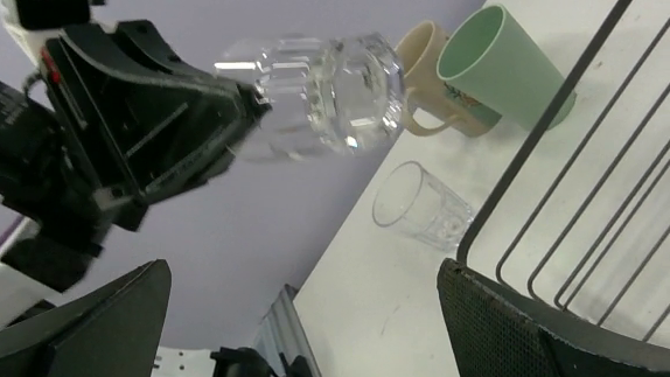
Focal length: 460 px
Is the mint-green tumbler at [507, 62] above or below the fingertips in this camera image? above
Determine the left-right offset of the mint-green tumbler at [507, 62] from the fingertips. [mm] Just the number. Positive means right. 190
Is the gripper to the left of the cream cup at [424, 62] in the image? yes
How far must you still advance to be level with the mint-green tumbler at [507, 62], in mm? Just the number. 295
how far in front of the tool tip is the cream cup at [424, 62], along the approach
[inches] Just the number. 14.5
